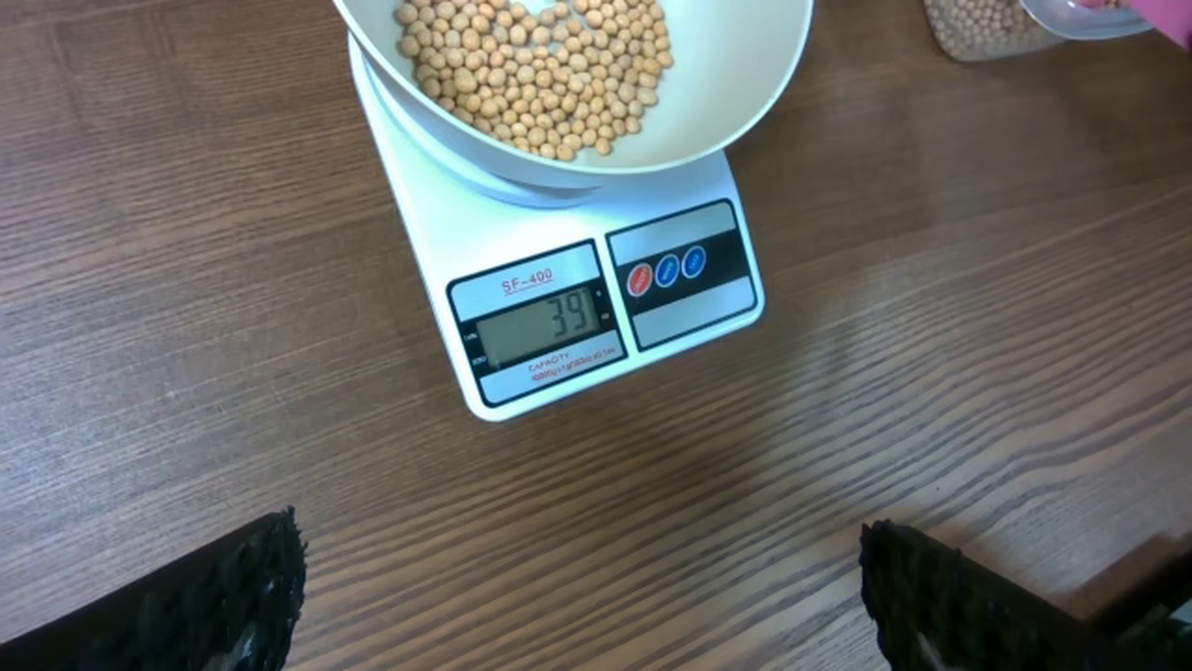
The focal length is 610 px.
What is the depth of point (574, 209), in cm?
26.1
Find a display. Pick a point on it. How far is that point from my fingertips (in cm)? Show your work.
Where the fingertips would meet: pixel (592, 551), depth ≈ 9.5 cm
Display: pixel (544, 325), depth ≈ 26.0 cm
Forward = object depth - fingertip depth = 26.0 - 9.5 = 16.5 cm
Right of the fingertips ≈ -2.2 cm
Down from the fingertips ≈ -3.9 cm
Total distance = √(forward² + right² + down²) = √(16.5² + (-2.2)² + (-3.9)²) = 17.1 cm
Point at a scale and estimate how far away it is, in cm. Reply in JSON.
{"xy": [589, 280], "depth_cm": 26.5}
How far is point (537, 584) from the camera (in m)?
0.266
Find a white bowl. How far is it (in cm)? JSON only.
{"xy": [738, 40], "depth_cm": 23.4}
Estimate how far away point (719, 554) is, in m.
0.293
